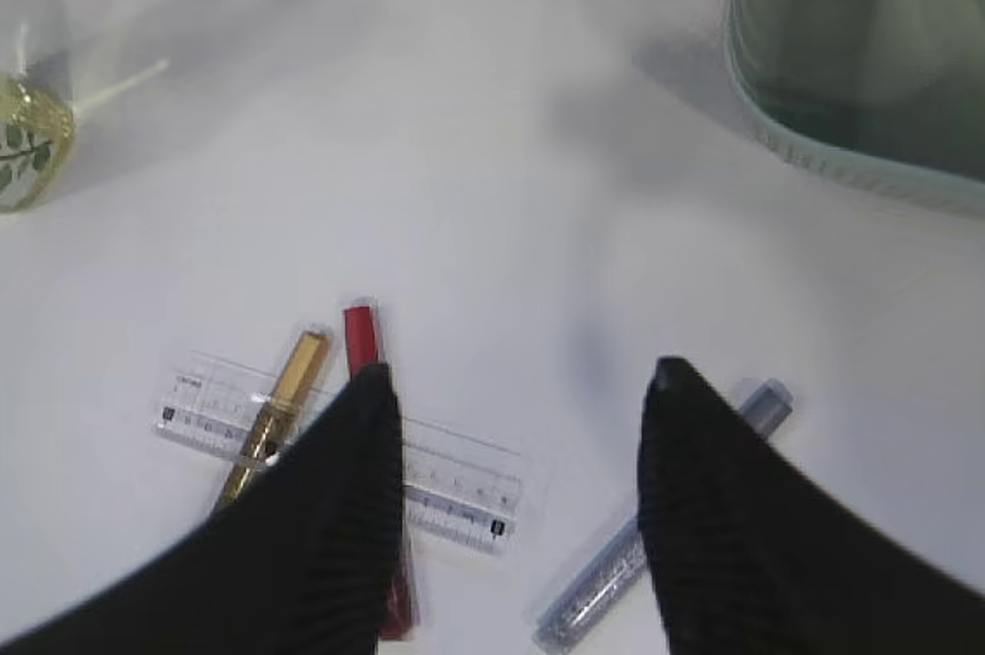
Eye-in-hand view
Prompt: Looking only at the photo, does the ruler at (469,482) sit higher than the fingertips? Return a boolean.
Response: False

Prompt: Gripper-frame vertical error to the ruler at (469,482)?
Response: 6.8 in down

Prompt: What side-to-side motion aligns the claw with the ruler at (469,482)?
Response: 0.7 in left

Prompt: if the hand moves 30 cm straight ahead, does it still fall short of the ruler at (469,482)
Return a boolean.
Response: False

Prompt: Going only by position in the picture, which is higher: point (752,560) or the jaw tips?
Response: The jaw tips

